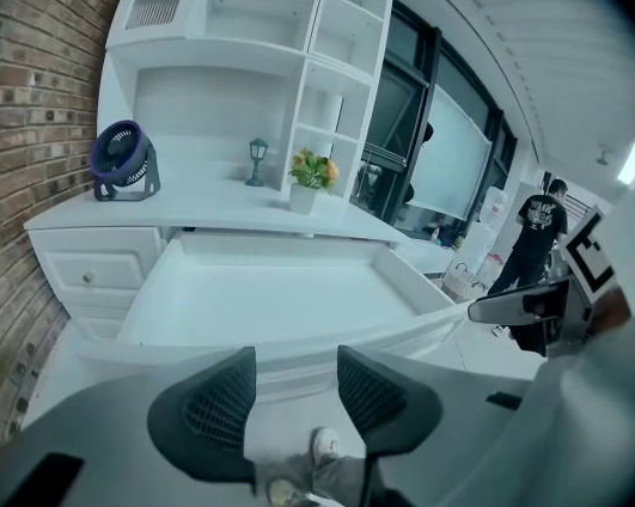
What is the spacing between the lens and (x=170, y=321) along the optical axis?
0.730 feet

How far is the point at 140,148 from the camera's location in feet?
0.828

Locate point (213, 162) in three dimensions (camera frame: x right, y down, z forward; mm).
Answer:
(-462, -424, 694)

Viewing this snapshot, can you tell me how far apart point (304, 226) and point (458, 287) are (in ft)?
5.502

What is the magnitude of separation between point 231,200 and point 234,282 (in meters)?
0.219

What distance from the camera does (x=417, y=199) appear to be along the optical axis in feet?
5.983

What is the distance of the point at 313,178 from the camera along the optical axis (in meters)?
0.382

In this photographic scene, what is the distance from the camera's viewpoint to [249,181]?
26.14 inches

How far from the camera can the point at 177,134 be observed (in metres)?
0.601

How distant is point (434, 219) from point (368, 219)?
227.3cm

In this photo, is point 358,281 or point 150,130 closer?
point 358,281

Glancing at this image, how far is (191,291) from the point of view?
29.4cm

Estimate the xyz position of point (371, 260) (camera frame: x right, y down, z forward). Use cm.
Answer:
(16.8, 2.0, 56.0)

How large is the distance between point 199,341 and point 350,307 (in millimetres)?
296

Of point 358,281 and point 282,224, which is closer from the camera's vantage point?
point 282,224

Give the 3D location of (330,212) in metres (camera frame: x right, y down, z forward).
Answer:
(0.040, -0.121, 0.529)

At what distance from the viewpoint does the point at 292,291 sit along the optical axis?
1.250 ft

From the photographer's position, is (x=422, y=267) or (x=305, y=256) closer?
(x=305, y=256)

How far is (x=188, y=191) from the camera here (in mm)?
427

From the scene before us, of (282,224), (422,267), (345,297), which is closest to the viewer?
(282,224)

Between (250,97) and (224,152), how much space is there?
11.45 inches

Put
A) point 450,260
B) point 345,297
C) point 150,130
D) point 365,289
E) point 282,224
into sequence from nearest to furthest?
point 282,224, point 345,297, point 365,289, point 150,130, point 450,260

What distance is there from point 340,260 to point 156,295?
1.420 feet
